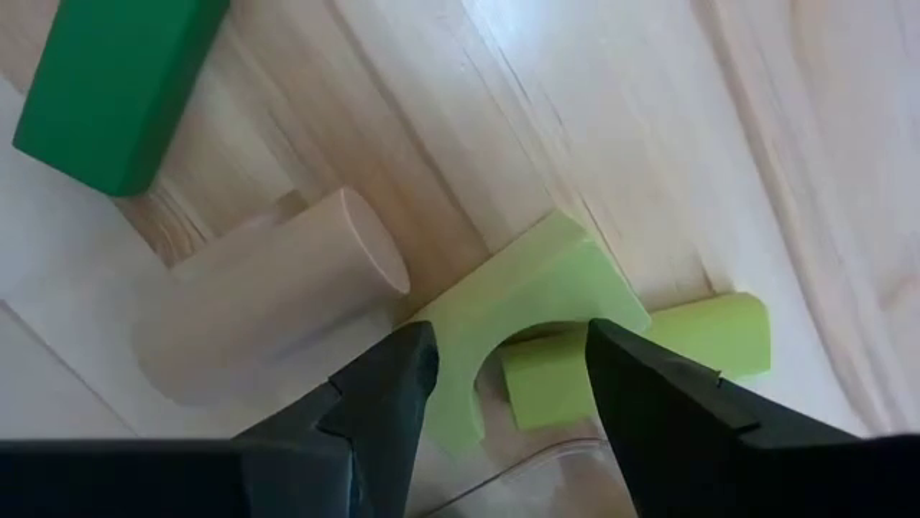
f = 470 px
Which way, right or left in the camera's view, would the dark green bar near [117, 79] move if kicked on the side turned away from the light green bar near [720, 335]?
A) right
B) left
A
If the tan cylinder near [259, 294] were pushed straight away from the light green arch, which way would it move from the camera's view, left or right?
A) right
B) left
B
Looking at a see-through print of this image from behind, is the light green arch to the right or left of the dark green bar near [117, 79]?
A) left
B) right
A
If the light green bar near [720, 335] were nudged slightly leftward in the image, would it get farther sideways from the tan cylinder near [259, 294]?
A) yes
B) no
B
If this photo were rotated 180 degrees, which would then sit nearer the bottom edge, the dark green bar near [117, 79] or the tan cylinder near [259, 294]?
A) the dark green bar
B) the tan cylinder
A
